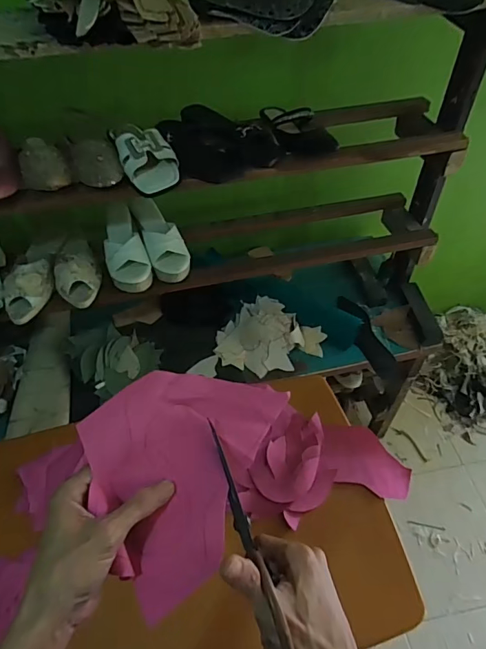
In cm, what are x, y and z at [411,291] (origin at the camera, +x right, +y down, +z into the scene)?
(45.8, -8.9, 119.6)

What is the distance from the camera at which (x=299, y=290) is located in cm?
124.8

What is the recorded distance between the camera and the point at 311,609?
0.347 m

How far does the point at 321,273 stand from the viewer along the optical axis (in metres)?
1.269

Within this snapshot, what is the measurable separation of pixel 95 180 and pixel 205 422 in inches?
18.94

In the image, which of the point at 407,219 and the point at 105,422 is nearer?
the point at 105,422

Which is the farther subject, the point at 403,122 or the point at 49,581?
the point at 403,122

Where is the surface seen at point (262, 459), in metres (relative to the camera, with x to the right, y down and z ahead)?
(0.035, 0.244, 0.797)

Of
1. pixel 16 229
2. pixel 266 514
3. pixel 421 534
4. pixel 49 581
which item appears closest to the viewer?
pixel 49 581

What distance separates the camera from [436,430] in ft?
5.212

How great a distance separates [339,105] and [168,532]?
0.994 metres

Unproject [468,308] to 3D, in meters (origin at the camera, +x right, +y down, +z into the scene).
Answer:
(0.914, -0.063, 1.789)

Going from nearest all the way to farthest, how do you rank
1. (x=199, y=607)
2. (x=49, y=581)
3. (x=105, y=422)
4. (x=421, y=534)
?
(x=49, y=581) < (x=105, y=422) < (x=199, y=607) < (x=421, y=534)

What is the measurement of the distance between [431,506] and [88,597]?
1.368m

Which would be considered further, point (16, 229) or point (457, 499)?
point (457, 499)

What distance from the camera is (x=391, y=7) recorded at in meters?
0.655

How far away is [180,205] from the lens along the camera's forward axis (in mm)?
994

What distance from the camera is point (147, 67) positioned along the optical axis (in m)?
0.947

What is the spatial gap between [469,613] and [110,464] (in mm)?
1332

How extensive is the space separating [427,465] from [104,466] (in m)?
1.408

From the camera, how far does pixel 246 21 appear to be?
590 mm

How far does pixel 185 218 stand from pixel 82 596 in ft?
2.687

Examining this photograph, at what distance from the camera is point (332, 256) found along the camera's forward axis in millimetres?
1135
